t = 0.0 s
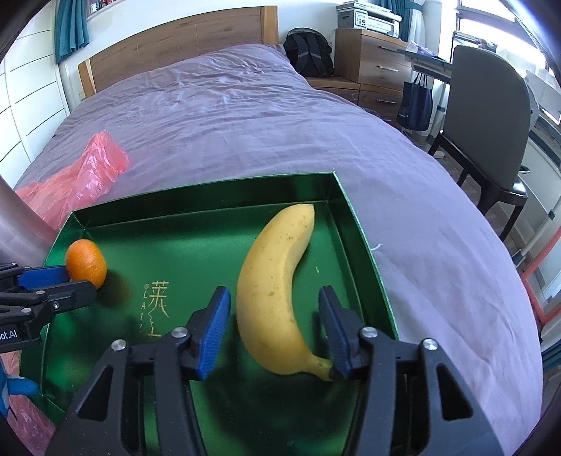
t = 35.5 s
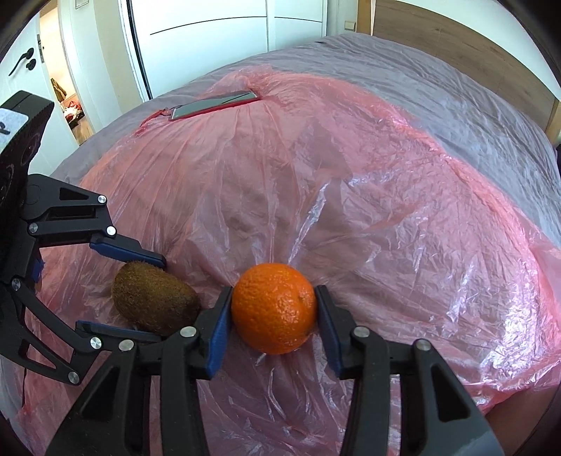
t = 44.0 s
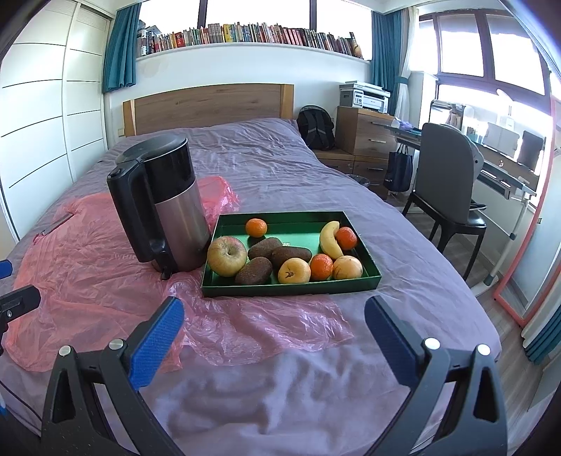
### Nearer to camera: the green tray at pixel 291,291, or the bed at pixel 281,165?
Going with the green tray.

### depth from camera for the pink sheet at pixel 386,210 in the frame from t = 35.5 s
Roughly 147 mm from the viewpoint.

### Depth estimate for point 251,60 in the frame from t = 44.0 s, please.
The depth is 1416 mm.

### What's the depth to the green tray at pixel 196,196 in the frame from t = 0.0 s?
That's 183 mm.

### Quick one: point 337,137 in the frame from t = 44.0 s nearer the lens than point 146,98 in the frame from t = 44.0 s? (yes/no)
no

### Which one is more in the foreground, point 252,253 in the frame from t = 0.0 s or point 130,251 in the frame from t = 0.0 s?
Point 252,253 in the frame from t = 0.0 s is nearer.

